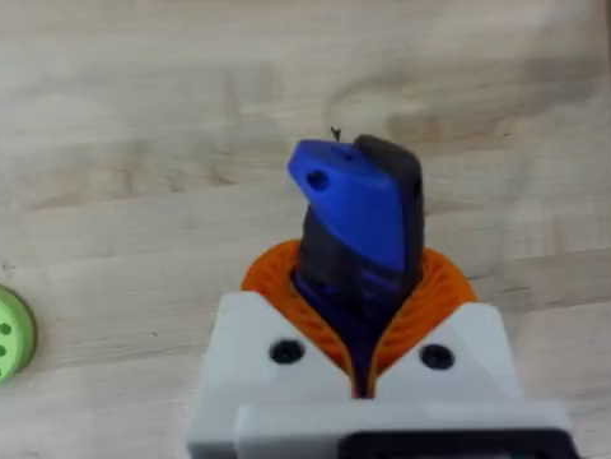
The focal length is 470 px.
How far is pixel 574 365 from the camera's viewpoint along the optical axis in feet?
1.247

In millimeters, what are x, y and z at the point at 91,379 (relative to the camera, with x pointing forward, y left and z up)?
(423, 185, -130)

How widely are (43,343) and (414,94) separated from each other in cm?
37.5

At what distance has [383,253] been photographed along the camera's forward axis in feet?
0.513

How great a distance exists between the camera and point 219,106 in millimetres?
375

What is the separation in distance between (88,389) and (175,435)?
0.085 m

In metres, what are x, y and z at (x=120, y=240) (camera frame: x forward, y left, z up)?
(0.401, 0.152, -0.009)

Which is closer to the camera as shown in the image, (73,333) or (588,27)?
(588,27)

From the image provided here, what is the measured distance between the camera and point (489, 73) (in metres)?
0.348

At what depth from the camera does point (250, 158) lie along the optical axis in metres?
0.379

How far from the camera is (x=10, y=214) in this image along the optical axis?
407 millimetres

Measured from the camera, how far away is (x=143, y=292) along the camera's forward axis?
406 millimetres

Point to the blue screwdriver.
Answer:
(354, 223)

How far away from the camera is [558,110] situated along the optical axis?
0.348m

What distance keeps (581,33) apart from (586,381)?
0.938 ft

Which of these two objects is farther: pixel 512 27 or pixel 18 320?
pixel 18 320

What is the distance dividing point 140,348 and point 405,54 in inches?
12.91
